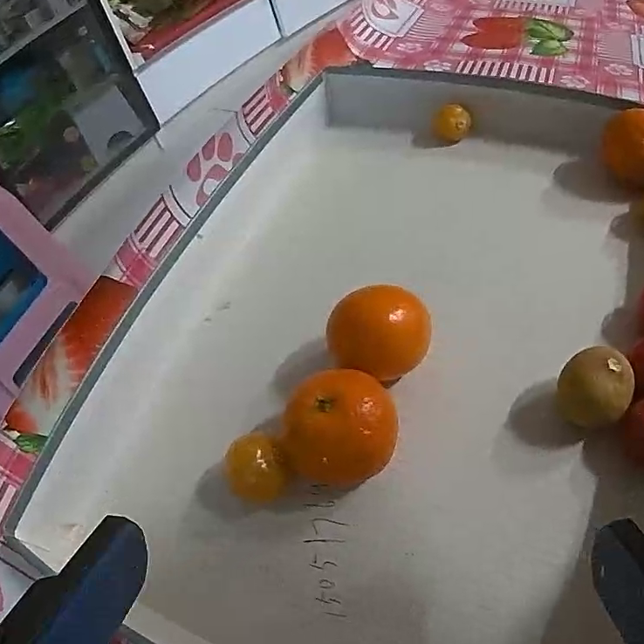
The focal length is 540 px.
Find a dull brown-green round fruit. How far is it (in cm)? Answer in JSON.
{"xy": [596, 378], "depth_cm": 16.1}
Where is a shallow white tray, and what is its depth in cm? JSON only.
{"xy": [421, 614], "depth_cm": 15.5}
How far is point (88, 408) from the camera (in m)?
0.189
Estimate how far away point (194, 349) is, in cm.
22.9
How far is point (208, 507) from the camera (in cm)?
18.7
